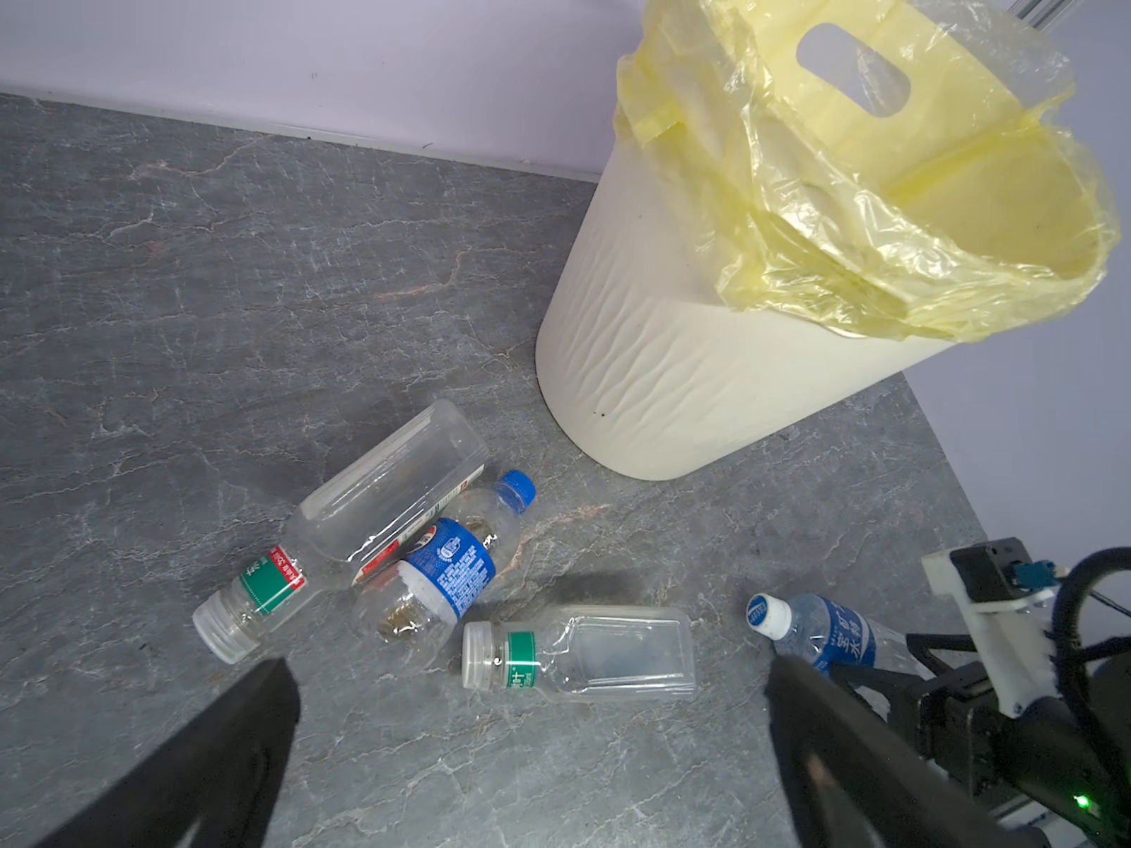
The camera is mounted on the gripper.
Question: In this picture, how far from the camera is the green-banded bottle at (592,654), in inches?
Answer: Its depth is about 13 inches.

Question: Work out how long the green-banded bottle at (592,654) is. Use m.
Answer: 0.16 metres end to end.

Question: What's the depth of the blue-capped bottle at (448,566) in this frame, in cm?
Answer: Estimated at 32 centimetres.

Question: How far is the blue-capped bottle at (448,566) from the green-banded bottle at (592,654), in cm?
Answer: Around 11 centimetres, point to point.

